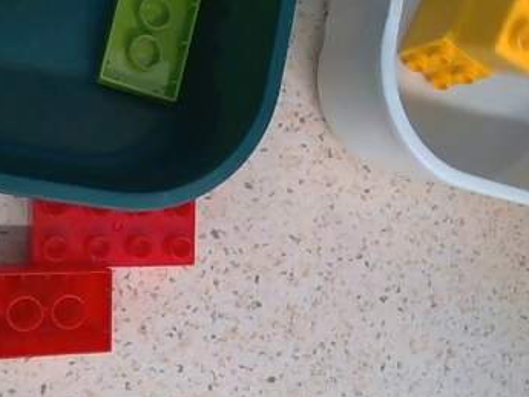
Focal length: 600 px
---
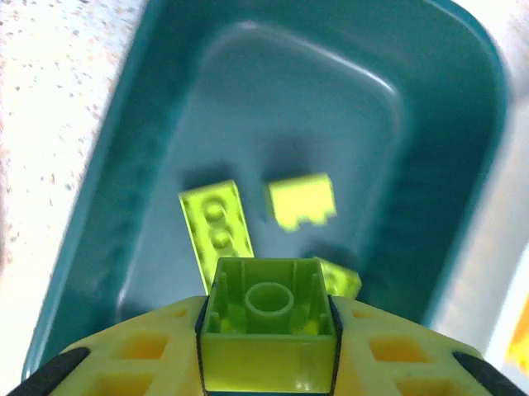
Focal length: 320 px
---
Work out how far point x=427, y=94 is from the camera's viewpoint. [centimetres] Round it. 18 centimetres
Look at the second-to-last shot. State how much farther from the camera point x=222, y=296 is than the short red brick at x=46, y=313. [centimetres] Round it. 6 centimetres
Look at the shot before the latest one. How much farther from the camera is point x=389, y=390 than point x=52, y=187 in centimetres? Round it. 14 centimetres
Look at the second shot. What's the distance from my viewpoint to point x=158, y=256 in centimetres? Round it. 19 centimetres
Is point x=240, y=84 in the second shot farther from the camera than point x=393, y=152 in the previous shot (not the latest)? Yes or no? no
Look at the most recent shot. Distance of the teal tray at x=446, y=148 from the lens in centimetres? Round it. 17 centimetres
